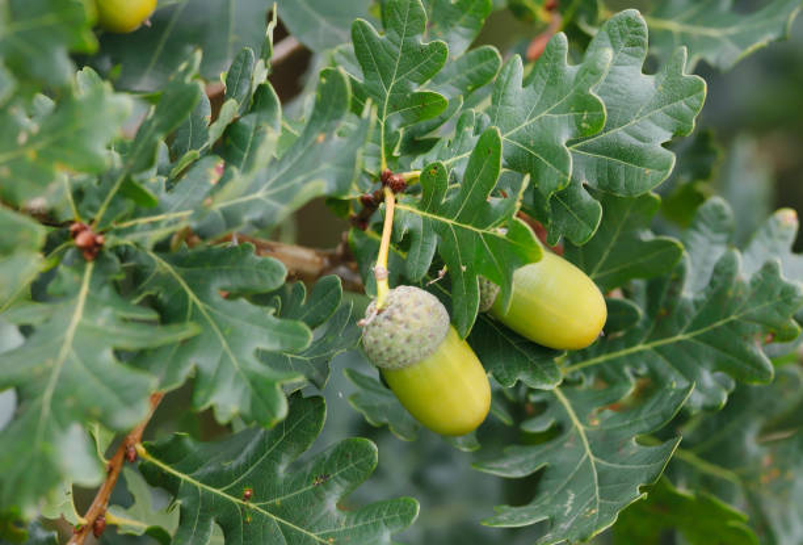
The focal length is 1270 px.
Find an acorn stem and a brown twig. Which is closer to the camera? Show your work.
Acorn stem: at (385, 248), depth ≈ 23.6 cm
Brown twig: at (308, 260), depth ≈ 29.7 cm
Comparison: 23.6 < 29.7
Closer to the camera: acorn stem
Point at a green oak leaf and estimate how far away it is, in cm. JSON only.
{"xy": [625, 128], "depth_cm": 24.8}
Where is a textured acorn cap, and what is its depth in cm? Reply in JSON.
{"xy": [404, 328], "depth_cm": 23.7}
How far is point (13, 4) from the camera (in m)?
0.19
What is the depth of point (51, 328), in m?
0.21
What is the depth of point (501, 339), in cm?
26.2
